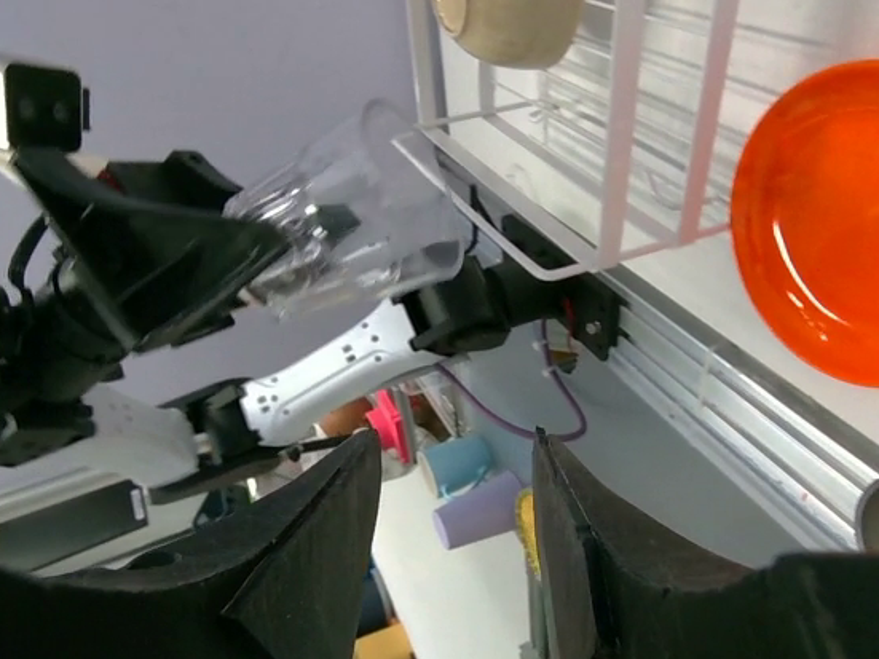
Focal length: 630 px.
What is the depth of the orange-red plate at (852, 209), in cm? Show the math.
Actual size ~ 14.9 cm
Opposite edges: (852, 63), (852, 382)
Size in the image = 382 - 63 = 319 px
Depth = focal length * actual size / size in the image = 630 * 14.9 / 319 = 29.4 cm
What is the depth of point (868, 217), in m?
0.292
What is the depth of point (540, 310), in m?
0.588
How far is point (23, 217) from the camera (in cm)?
63.8
